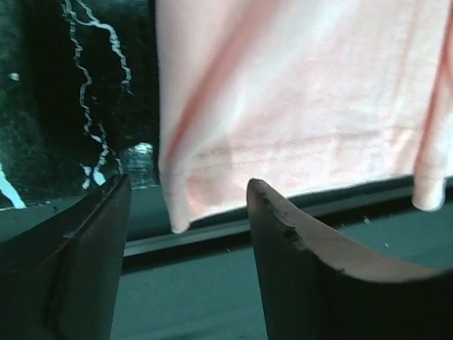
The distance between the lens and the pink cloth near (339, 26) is seven inches.
